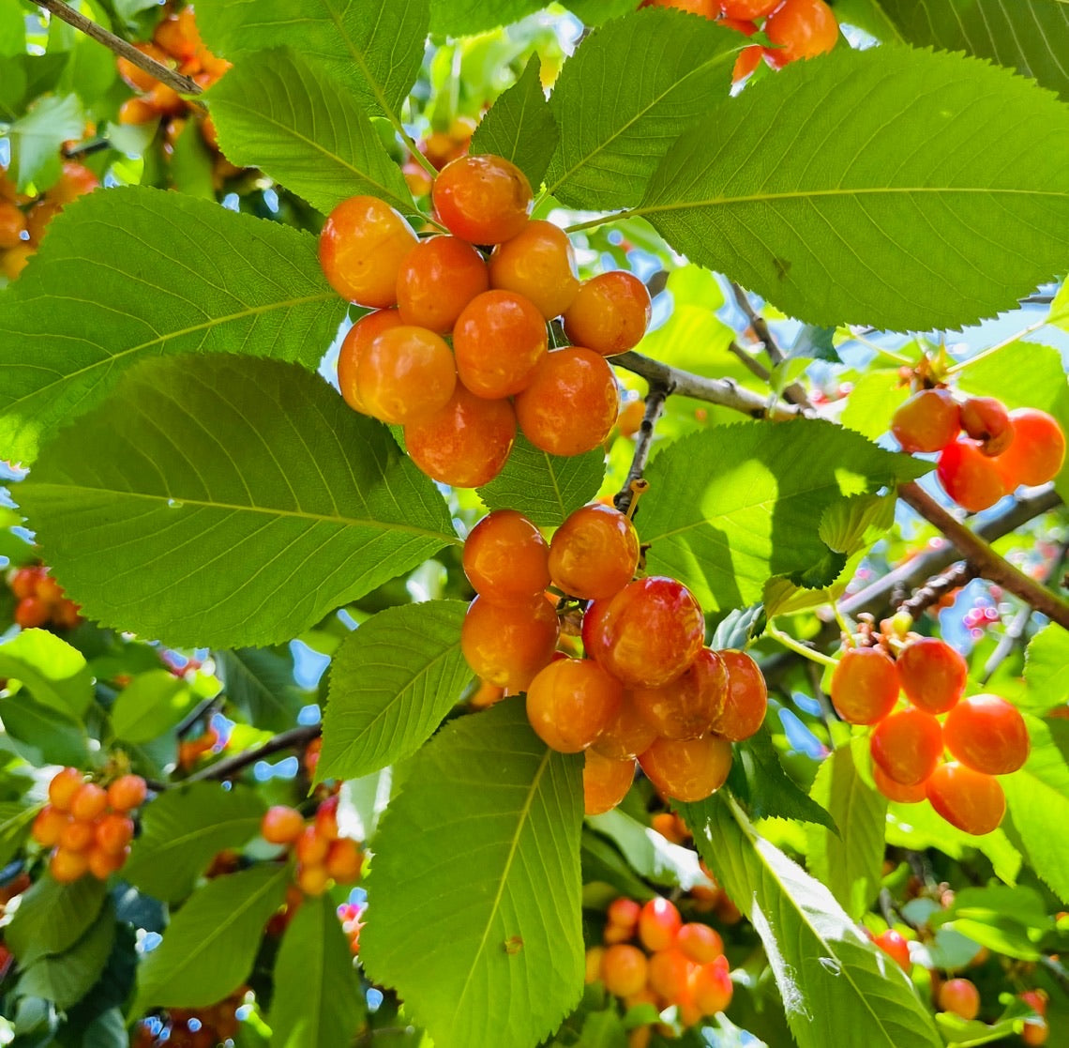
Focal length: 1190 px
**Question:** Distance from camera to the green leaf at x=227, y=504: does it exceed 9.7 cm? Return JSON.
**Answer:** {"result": true}

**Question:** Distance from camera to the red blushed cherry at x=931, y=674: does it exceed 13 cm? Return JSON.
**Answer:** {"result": true}

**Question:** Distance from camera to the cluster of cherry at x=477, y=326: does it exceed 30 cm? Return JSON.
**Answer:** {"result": false}

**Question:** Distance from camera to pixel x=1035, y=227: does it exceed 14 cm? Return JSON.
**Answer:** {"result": true}

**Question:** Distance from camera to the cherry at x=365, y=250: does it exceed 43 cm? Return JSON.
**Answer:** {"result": false}

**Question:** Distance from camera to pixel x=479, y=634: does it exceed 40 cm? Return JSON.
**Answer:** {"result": false}

